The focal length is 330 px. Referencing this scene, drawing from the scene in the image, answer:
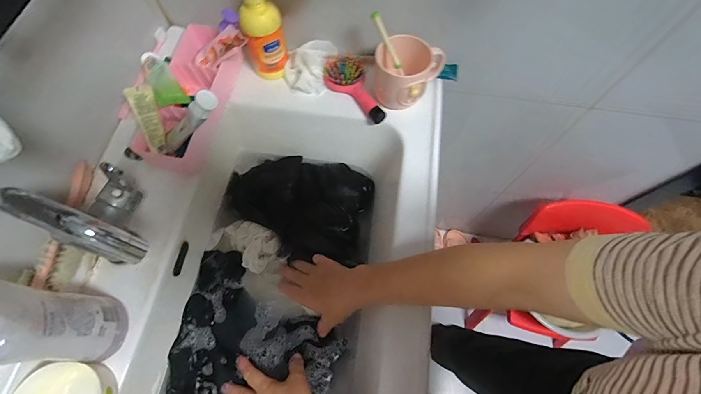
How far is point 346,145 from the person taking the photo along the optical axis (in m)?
0.595

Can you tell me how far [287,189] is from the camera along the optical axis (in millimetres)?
560

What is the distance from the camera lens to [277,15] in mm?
503

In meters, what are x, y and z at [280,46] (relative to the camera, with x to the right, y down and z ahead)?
(-0.113, -0.246, 0.532)

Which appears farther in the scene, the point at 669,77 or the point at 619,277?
the point at 669,77

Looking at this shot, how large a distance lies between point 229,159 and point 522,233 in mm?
857

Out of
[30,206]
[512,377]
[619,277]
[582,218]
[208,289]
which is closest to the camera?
[619,277]

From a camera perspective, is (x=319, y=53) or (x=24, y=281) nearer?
(x=24, y=281)

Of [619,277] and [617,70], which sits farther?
[617,70]

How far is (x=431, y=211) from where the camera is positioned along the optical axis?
0.474 meters

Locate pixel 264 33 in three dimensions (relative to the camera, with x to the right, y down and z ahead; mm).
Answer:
(-133, -253, 503)

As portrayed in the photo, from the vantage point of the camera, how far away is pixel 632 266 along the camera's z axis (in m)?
0.230

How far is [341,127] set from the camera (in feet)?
1.881

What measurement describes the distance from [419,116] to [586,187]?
794 mm

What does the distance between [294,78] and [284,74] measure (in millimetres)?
19

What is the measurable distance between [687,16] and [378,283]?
577 millimetres

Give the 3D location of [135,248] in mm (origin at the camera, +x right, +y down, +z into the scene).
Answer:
(-198, 47, 301)

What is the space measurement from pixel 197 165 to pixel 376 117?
0.294 metres

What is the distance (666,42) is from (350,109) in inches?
19.66

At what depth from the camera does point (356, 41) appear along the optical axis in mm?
587

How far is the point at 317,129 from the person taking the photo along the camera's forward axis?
0.582 meters

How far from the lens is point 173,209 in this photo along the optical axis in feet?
1.629

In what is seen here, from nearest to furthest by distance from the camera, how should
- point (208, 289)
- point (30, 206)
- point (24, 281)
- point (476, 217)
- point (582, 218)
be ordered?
point (30, 206)
point (24, 281)
point (208, 289)
point (582, 218)
point (476, 217)
